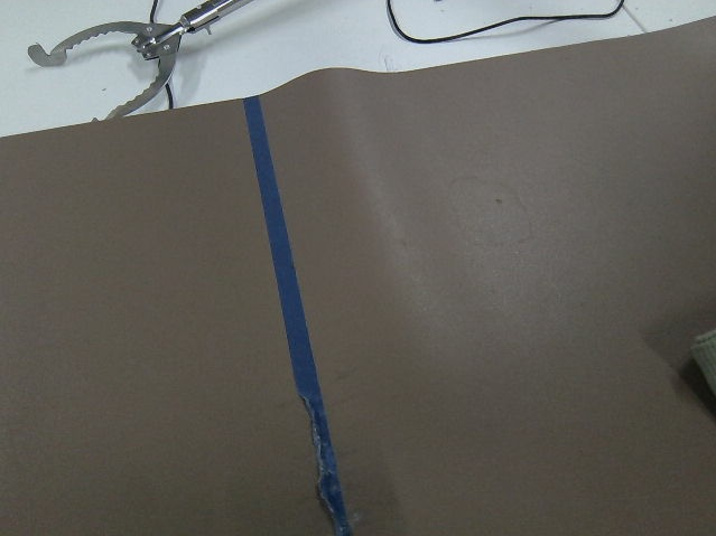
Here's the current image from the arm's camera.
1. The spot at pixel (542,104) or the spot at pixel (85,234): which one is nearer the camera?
the spot at pixel (85,234)
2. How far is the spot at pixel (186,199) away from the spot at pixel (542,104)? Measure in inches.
8.8 inches
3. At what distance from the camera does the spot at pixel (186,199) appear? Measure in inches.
11.3 inches
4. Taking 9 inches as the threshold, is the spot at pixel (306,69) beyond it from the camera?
yes
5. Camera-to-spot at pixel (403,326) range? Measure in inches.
9.7 inches
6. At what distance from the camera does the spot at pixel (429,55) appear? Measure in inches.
20.3 inches
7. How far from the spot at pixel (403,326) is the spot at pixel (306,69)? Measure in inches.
13.6 inches
